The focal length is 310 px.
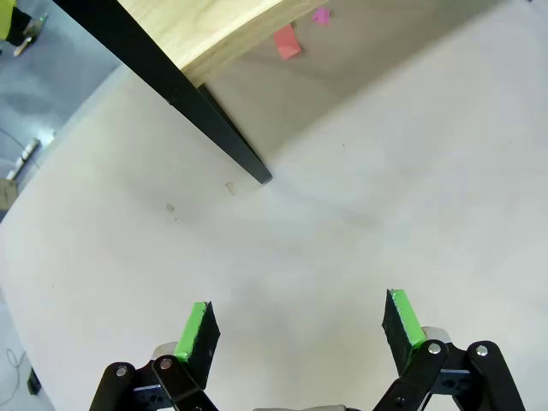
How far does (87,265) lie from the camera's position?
277 millimetres

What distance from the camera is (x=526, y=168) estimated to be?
21.0 centimetres

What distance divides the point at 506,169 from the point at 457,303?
4.79 inches

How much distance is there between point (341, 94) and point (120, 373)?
24.9 cm

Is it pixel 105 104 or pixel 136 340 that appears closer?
pixel 136 340

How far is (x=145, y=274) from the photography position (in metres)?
0.263

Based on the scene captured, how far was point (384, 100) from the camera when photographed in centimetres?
24.1

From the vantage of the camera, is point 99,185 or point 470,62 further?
point 99,185

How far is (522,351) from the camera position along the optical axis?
0.191m

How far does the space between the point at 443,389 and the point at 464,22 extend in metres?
0.325

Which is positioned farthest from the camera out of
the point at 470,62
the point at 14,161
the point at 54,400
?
the point at 14,161

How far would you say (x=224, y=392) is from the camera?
236mm

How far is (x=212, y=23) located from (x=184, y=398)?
12.3cm

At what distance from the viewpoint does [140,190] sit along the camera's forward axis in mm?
274

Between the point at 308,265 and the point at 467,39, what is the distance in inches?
10.47

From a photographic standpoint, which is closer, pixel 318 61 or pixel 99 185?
pixel 318 61

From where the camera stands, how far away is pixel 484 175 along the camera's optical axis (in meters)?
0.218

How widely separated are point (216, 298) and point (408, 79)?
0.250 m

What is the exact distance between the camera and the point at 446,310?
21.2cm

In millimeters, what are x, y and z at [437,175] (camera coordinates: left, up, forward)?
(-128, 29, 226)

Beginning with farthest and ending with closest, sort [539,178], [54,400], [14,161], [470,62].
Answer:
[14,161]
[54,400]
[470,62]
[539,178]

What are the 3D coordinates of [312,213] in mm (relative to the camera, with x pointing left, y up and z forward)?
(-27, -2, 242)

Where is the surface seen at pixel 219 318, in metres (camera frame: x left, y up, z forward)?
(0.048, -0.089, 0.245)
